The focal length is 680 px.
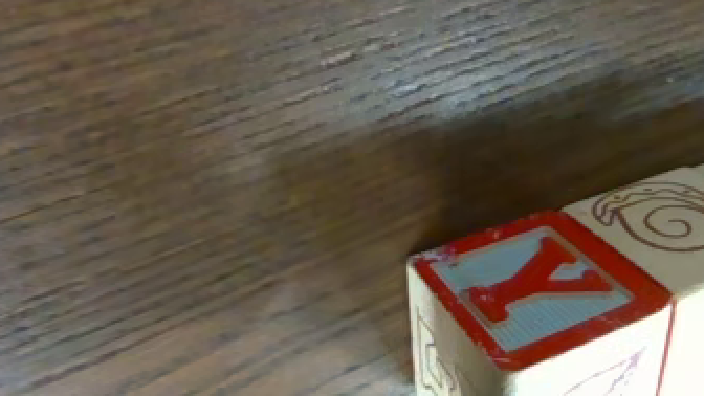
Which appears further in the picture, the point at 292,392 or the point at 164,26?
the point at 292,392

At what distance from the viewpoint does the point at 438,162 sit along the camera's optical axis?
10.4 centimetres

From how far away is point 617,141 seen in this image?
0.382ft

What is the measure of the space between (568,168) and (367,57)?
0.044m

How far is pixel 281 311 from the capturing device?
10.6 centimetres

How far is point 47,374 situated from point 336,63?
0.185 feet

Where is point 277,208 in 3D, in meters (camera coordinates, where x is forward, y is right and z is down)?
(0.098, -0.010, 0.001)

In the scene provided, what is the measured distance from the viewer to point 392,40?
9.2cm

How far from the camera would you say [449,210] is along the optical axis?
0.359 feet

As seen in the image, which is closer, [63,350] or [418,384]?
[63,350]

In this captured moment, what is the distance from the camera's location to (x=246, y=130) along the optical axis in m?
0.091

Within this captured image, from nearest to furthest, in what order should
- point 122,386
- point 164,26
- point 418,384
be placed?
point 164,26, point 122,386, point 418,384

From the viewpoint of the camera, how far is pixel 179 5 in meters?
0.081

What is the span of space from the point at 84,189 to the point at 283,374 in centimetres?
4.4

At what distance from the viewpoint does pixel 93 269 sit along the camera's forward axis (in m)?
0.093

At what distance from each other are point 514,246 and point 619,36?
38 mm

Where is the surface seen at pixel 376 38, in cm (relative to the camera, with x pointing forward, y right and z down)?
(9.1, 0.3, -2.1)

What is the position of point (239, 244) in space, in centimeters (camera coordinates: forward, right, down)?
(9.9, -1.5, 0.6)

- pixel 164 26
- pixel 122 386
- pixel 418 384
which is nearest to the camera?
pixel 164 26

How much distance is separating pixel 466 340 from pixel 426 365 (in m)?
0.021

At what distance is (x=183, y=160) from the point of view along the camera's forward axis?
0.090 m

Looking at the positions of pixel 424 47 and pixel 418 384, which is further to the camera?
pixel 418 384

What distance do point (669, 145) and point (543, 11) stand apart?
43mm
